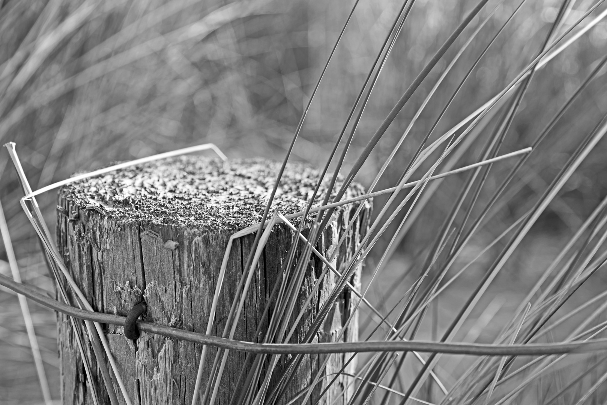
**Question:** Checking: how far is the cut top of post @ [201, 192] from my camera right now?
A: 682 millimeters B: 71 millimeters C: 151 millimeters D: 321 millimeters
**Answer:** D

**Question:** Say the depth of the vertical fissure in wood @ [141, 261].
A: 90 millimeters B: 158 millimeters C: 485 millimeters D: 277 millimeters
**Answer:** D

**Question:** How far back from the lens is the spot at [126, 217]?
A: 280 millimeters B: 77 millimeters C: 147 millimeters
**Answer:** A

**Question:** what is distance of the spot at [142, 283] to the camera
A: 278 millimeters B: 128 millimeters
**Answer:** A

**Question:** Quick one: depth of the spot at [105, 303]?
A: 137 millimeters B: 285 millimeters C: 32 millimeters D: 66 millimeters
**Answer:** B

